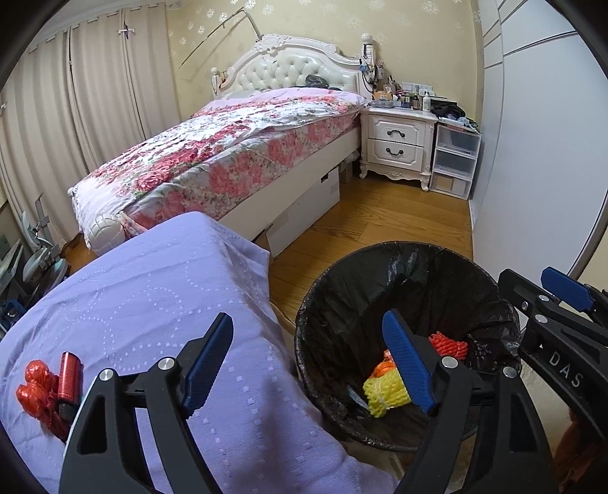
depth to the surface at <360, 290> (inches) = 12
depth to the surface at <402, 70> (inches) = 52
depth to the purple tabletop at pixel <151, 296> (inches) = 7
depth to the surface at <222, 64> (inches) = 77
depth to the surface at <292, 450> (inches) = 4
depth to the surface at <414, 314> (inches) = 13
